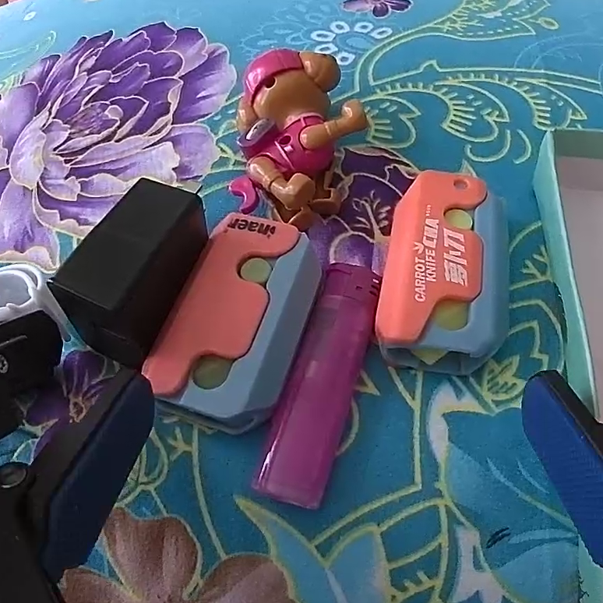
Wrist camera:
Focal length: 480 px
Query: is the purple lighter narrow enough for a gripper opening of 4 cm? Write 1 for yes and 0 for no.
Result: 1
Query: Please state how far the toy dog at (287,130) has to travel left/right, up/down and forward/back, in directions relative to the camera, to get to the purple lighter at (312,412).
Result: Right 1.2 cm, down 9.1 cm, back 5.1 cm.
